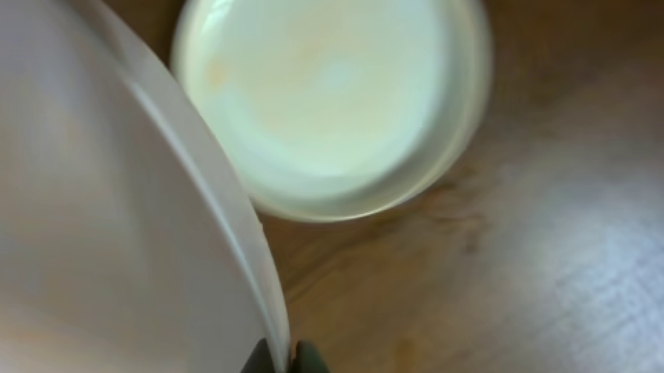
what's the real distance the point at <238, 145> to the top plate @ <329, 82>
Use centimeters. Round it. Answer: 7 cm
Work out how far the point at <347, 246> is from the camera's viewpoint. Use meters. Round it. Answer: 0.32 m
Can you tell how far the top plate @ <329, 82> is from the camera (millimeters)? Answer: 298 mm
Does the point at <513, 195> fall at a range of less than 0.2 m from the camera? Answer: No
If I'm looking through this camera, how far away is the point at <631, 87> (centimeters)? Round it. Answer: 31 cm
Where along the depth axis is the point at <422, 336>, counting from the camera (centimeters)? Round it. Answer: 32 cm
